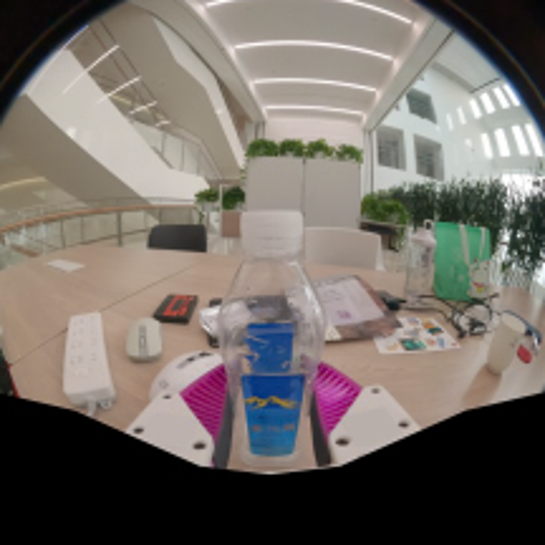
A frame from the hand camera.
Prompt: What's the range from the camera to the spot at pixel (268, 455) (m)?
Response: 0.120

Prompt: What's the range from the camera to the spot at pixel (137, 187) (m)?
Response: 2.999

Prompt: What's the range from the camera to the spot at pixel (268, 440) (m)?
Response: 0.112

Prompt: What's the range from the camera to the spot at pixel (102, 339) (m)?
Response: 0.251

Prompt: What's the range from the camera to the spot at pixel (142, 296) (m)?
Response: 0.503

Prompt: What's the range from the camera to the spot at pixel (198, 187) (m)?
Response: 5.234

